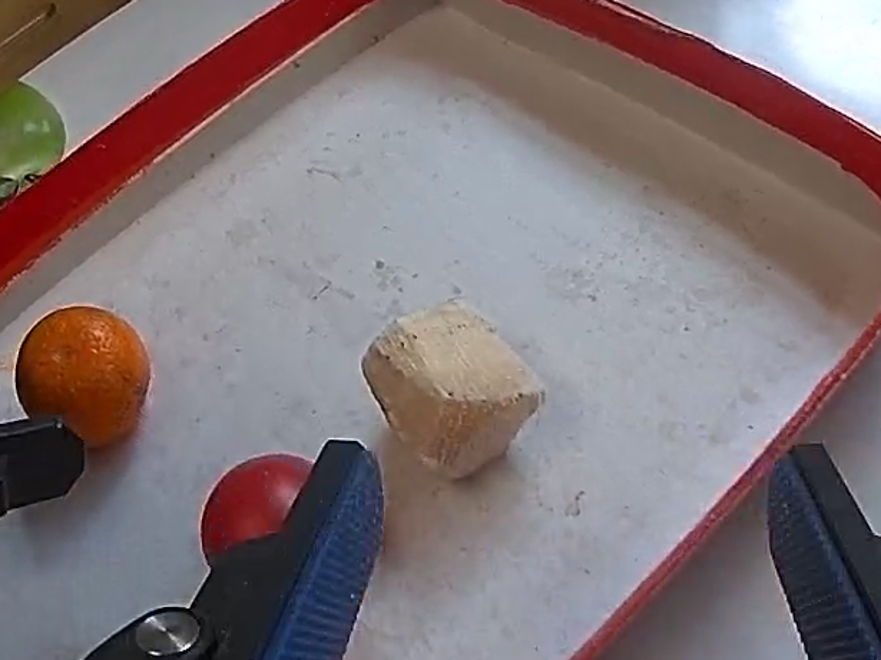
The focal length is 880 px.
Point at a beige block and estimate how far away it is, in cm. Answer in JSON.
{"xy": [446, 382], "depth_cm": 17.3}
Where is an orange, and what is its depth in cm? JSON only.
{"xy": [80, 370], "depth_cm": 18.6}
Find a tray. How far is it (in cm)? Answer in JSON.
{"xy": [685, 239], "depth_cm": 22.2}
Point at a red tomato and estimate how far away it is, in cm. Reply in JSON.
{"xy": [247, 504], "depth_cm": 16.0}
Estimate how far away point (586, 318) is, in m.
0.211
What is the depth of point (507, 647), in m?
0.163
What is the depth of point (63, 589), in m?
0.178
